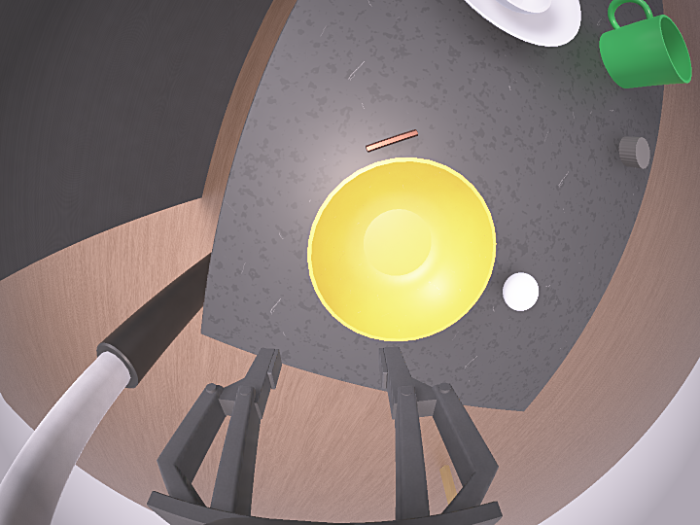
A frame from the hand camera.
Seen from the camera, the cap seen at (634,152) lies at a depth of 21 cm.
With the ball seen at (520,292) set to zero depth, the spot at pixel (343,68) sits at -4 cm.
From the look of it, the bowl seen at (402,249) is 28 cm from the camera.
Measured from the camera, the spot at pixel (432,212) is 26 cm away.
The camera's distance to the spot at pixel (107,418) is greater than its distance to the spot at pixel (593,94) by 114 cm.
